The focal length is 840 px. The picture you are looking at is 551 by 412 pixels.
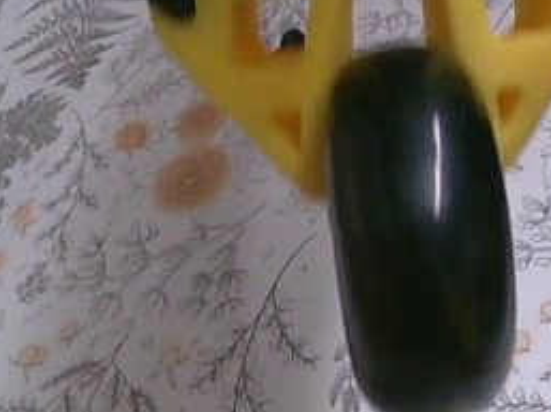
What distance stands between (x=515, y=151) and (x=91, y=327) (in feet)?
0.91

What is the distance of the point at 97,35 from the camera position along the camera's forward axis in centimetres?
51.7

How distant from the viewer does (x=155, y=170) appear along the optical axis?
41.7 cm

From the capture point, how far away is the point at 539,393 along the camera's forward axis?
273 mm

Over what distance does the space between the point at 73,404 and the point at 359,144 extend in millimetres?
271

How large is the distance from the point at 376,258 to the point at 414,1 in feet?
1.19

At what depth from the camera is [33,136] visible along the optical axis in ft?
1.55

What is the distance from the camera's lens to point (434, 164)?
0.310 feet

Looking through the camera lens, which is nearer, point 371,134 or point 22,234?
point 371,134

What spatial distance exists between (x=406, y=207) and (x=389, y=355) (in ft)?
0.06

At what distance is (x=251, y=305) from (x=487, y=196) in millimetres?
252

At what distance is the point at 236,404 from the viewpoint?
314 millimetres

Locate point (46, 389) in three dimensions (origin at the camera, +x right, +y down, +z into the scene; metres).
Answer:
(-0.094, 0.076, 0.351)

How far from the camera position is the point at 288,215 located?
0.37 m

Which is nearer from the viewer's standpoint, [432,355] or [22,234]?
[432,355]

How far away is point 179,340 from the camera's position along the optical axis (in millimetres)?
343

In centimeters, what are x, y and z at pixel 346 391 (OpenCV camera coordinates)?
(2.6, 6.7, 30.1)

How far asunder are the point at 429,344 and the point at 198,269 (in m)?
0.28

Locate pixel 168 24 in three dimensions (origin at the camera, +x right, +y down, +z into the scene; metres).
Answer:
(-0.014, -0.023, 0.109)

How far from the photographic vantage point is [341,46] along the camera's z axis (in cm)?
11.1
